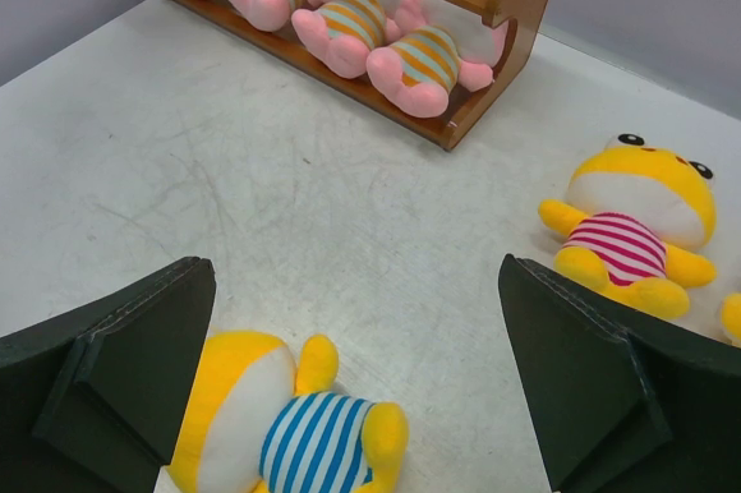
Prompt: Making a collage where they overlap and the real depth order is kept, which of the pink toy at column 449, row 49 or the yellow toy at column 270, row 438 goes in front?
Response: the yellow toy

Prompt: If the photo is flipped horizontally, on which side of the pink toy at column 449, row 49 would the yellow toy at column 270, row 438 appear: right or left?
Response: right

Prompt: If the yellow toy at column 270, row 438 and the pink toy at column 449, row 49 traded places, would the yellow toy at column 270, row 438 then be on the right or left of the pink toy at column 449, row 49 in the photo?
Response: right

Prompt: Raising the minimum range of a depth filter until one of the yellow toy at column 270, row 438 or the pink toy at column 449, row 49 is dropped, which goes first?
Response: the yellow toy

